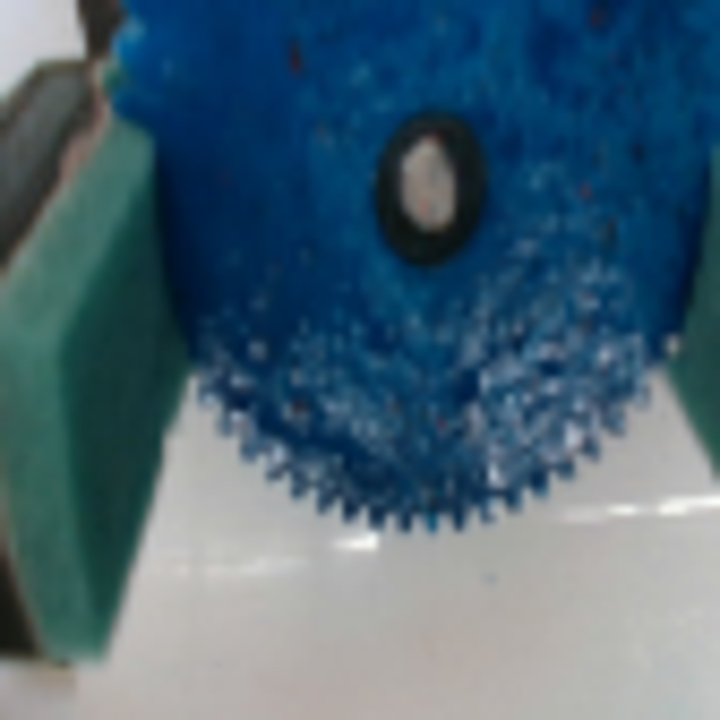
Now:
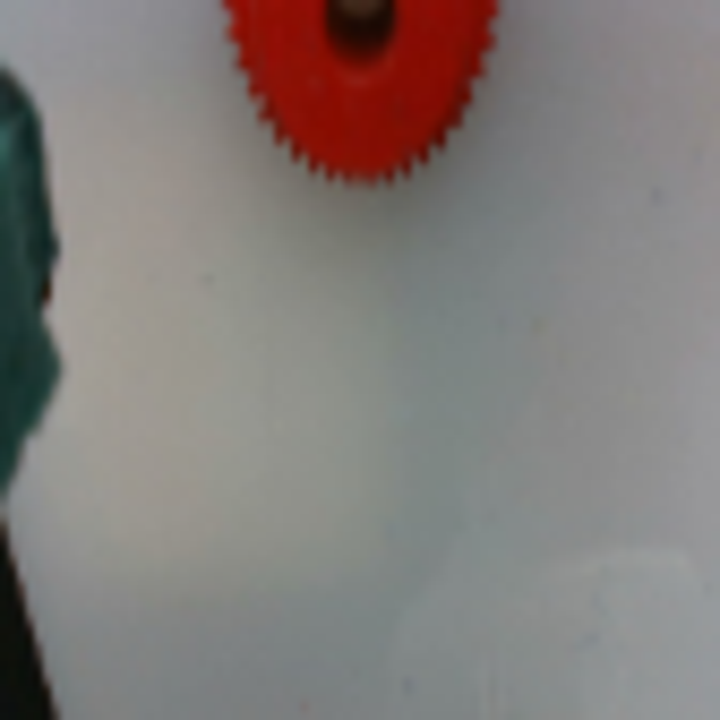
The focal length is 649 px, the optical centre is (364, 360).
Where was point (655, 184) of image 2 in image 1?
out of view
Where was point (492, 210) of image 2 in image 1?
out of view
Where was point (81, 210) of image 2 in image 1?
out of view
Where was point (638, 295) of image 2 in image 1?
out of view
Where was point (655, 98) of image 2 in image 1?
out of view
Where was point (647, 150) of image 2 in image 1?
out of view
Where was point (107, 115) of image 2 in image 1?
out of view
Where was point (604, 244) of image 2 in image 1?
out of view
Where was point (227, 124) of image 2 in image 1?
out of view
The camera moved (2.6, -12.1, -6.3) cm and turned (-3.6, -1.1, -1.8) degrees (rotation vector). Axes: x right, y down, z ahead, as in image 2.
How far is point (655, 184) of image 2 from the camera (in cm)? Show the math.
In image 1: out of view, so can't triangulate
Depth ≈ 22.1 cm
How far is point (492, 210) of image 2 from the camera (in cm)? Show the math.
In image 1: out of view, so can't triangulate
Depth ≈ 22.8 cm
